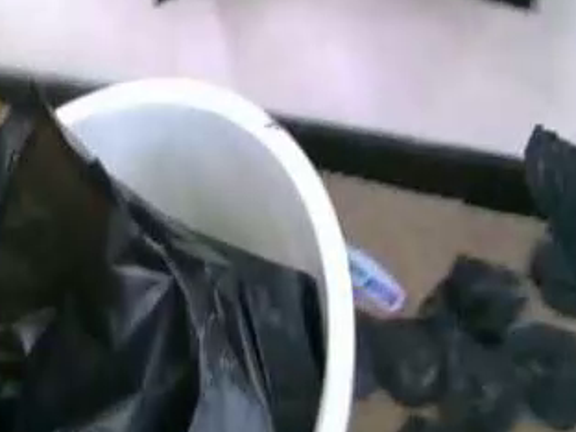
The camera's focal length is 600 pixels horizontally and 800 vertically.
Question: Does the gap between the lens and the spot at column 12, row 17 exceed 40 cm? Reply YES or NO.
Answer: YES

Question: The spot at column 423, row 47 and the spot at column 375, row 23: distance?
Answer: Somewhere around 4.3 cm.

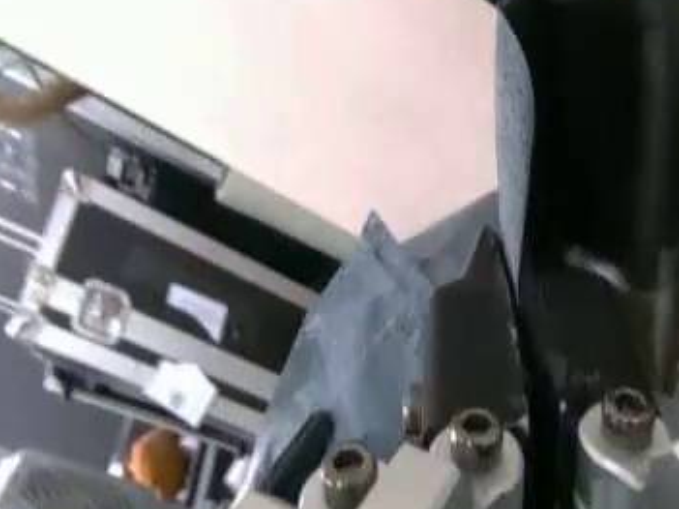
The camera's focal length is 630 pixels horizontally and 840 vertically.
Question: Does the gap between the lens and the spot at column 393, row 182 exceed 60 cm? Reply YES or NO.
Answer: YES

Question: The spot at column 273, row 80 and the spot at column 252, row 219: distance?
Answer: Somewhere around 70.4 cm.

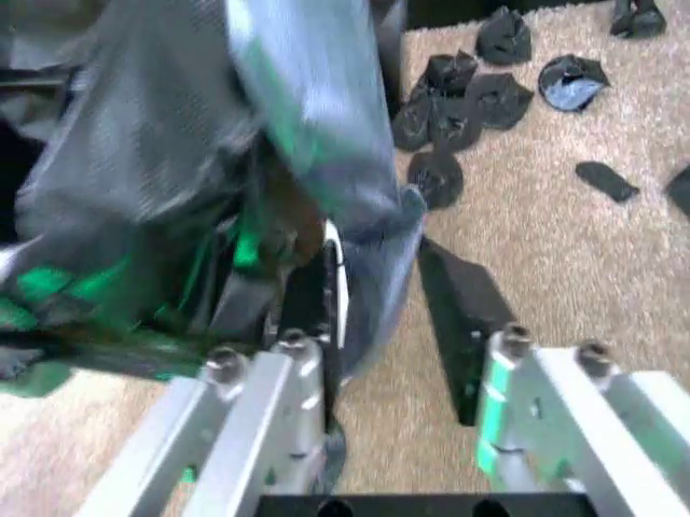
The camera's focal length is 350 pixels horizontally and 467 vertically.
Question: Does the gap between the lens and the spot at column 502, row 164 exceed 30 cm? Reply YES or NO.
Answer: YES

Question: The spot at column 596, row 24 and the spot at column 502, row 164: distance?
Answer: Somewhere around 19.1 cm.

